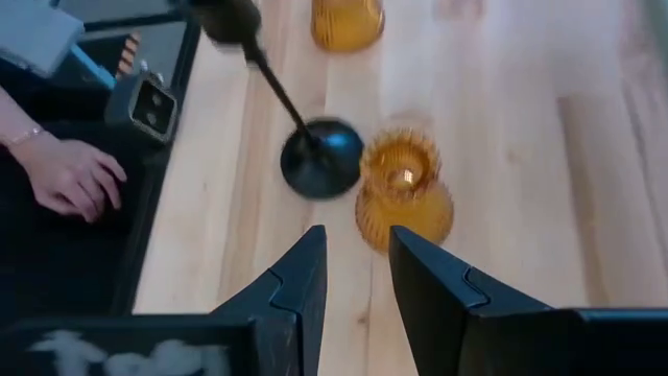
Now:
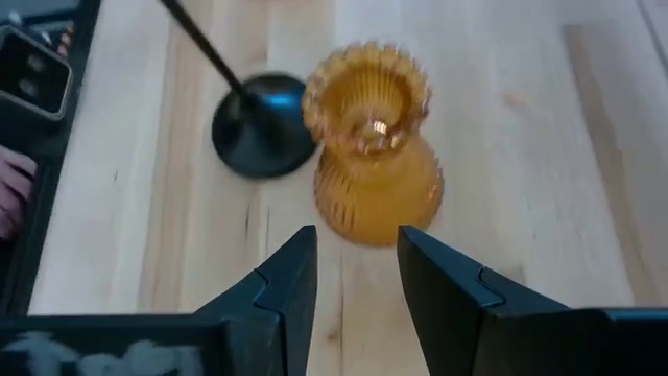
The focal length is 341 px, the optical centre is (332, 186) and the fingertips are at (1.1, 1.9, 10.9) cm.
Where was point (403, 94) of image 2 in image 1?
[424, 163]
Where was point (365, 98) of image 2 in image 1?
[399, 161]
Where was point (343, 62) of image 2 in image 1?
[386, 140]
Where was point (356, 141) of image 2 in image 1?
[392, 191]
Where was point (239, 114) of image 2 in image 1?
[303, 149]
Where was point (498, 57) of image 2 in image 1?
[505, 120]
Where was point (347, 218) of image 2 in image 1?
[379, 236]
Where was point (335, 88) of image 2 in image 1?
[380, 154]
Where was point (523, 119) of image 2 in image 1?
[520, 170]
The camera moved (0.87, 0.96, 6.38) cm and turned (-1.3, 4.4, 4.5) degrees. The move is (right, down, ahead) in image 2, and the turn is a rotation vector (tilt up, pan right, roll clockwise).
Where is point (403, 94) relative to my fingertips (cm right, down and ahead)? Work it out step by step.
In image 1: (424, 163)
Lens distortion: small
Corrected for the turn = (424, 163) rotated by (1.3, -4.4, -4.5) degrees = (394, 150)
Parallax in y = 150 - 94 = 56 px
Pixels from centre = 150 - 186 = -36 px
Depth = (focal length · move down - pixels from centre · move ahead) / parallax = (341 · 0.96 - (-36) · 6.38) / 56 = (327.36 - (-229.68)) / 56 = 557.04 / 56 = 9.9 cm
Right of the camera = (x - centre x) · depth / focal length = (403 - 332) · 9.9 / 341 = 2.1 cm
Down from the camera = (y - centre y) · depth / focal length = (94 - 186) · 9.9 / 341 = -2.7 cm
Offset = (right, down, depth) - fingertips = (2.1, -2.7, 9.9) - (1.1, 1.9, 10.9) = (1.0, -4.6, -1.0) cm
If I closed now, would that point be between the fingertips? no
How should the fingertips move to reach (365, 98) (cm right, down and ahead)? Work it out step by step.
In image 1: (399, 161)
Lens distortion: small
Corrected for the turn = (399, 161) rotated by (1.3, -4.4, -4.5) degrees = (370, 149)
Parallax in y = 149 - 98 = 51 px
Pixels from centre = 149 - 186 = -37 px
Depth = (focal length · move down - pixels from centre · move ahead) / parallax = (341 · 0.96 - (-37) · 6.38) / 51 = (327.36 - (-236.06)) / 51 = 563.42 / 51 = 11.0 cm
Right of the camera = (x - centre x) · depth / focal length = (365 - 332) · 11.0 / 341 = 1.1 cm
Down from the camera = (y - centre y) · depth / focal length = (98 - 186) · 11.0 / 341 = -2.8 cm
Offset = (right, down, depth) - fingertips = (1.1, -2.8, 11.0) - (1.1, 1.9, 10.9) = (0.0, -4.7, 0.1) cm
If I closed now, would that point be between the fingertips? no
